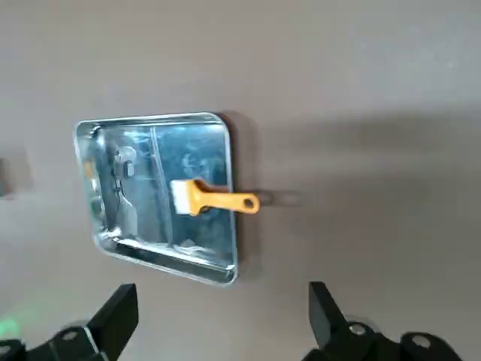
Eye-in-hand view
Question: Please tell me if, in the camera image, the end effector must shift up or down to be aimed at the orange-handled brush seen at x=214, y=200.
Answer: up

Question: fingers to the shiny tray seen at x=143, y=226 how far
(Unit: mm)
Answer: 306mm

